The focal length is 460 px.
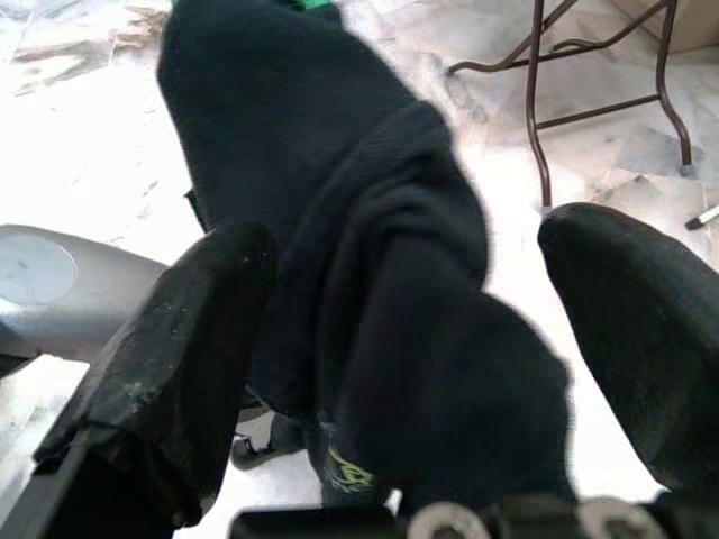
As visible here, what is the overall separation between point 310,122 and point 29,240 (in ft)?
0.89

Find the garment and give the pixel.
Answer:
[371, 292]

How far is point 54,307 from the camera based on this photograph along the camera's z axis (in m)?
0.28

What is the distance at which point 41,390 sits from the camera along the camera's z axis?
2.925 feet

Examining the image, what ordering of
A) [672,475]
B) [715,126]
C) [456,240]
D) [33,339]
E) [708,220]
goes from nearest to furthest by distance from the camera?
[672,475] < [456,240] < [33,339] < [708,220] < [715,126]

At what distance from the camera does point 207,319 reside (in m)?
0.06

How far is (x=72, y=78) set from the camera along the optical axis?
1.34 m

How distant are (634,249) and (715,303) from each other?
15mm

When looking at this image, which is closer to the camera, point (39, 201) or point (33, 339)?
point (33, 339)

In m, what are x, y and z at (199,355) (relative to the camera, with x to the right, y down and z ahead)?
(-0.022, 0.012, 0.061)

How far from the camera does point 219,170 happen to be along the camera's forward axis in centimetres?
12.8

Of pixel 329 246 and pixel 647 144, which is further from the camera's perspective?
pixel 647 144

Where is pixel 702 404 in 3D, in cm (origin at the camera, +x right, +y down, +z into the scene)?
(4.8, 2.0, 6.3)

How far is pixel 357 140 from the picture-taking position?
106 mm

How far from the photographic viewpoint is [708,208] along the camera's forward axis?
3.701 ft

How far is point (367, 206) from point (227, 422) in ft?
0.18

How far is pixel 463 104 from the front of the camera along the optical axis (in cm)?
132.2

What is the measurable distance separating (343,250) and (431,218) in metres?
0.02
